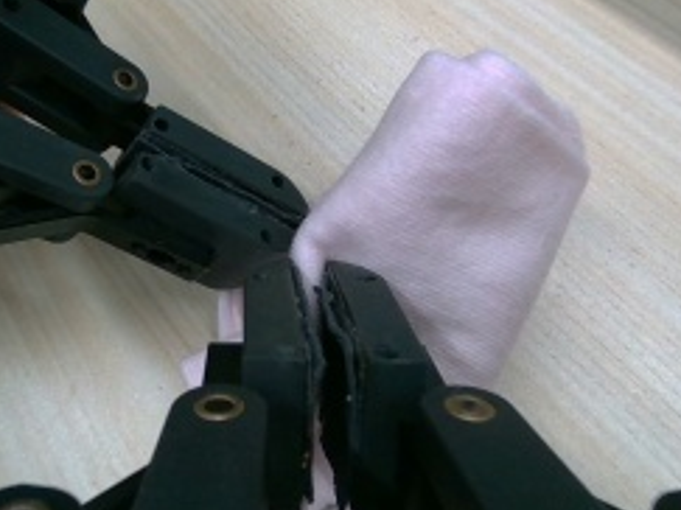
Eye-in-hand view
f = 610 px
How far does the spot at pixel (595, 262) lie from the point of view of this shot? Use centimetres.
approximately 14.5 cm
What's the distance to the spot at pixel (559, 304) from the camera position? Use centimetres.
approximately 14.1 cm
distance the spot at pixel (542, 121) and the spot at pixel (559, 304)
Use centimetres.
approximately 6.1 cm
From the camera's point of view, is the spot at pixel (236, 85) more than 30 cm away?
no
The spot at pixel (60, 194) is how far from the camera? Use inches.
approximately 3.8 in
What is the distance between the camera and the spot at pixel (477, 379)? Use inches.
approximately 4.0 in
